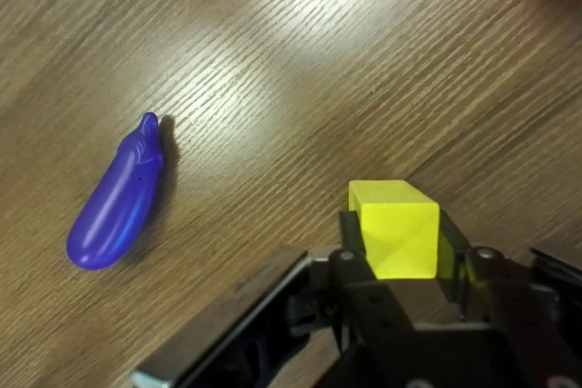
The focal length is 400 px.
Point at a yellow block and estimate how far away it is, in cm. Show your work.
Location: (397, 210)
Endpoints: (360, 229), (438, 229)
Size in pixels = 438 - 360 = 78 px
Actual size ~ 3.0 cm
Depth = focal length * actual size / size in pixels = 400 * 3.0 / 78 = 15.4 cm
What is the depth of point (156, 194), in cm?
22.9
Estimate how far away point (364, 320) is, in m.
0.091
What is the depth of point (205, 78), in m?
0.216
